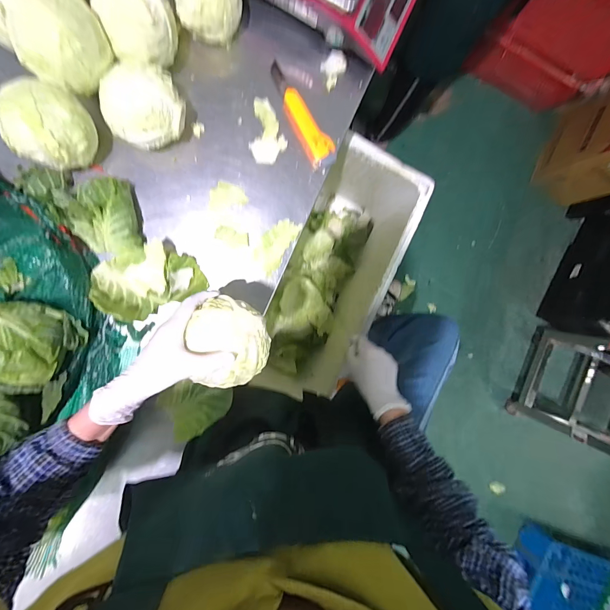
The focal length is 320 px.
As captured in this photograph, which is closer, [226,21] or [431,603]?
[431,603]

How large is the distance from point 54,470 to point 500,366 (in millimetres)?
1827

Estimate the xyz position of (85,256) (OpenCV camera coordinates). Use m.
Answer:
(-0.375, -0.083, 0.545)

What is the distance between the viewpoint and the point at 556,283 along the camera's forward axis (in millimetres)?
1645

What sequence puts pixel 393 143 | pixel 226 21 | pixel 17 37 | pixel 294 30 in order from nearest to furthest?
pixel 17 37, pixel 226 21, pixel 294 30, pixel 393 143

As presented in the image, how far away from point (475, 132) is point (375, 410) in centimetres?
176.9

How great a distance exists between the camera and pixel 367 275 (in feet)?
3.006

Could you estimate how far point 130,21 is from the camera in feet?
1.456

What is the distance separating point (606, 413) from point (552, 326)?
0.513 meters

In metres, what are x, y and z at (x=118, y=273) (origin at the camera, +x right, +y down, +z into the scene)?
(-0.319, -0.054, 0.544)

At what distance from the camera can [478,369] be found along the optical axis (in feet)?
5.288

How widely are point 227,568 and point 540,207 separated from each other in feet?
6.533

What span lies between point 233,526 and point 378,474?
15.4 centimetres

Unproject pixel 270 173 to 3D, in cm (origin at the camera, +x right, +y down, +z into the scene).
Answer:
(-6.2, -23.8, 57.8)

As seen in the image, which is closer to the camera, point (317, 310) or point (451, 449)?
point (317, 310)

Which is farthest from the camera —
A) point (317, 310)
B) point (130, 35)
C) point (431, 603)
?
point (317, 310)

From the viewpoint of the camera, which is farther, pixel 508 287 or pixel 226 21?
pixel 508 287

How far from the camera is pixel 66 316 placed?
496 mm

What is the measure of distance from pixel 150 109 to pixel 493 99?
175.2 cm

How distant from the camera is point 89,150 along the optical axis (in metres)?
0.501

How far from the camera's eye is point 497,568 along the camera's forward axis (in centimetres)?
34.7

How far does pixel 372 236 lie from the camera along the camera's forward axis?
3.371 ft

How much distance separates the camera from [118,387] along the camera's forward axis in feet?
1.153
